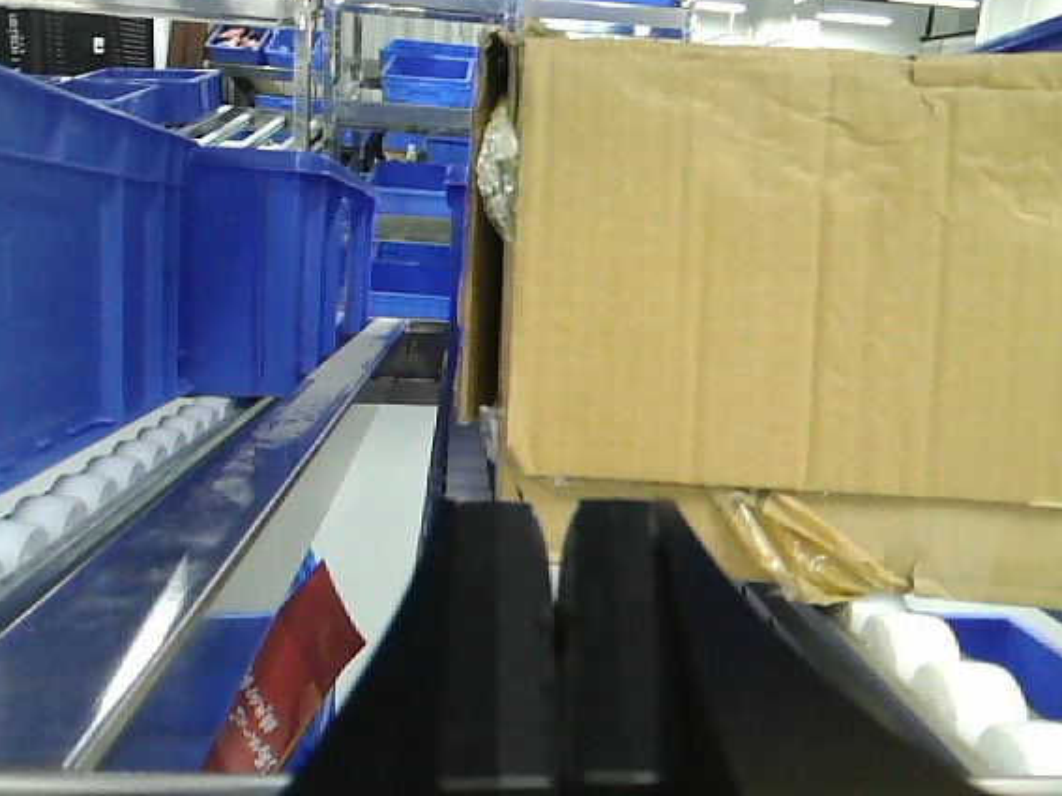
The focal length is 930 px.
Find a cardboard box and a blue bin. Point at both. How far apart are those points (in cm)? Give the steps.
Cardboard box: pixel (806, 276), depth: about 32.0 cm
Blue bin: pixel (64, 182), depth: about 40.1 cm
Difference in the image plane: about 29.8 cm
Depth difference = 40.1 - 32.0 = 8.1 cm
Total distance = sqrt(difference in the image plane^2 + depth difference^2) = sqrt(29.8^2 + 8.1^2) = 30.9 cm
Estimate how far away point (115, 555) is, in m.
0.262
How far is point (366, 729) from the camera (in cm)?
7.2
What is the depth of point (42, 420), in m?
0.398
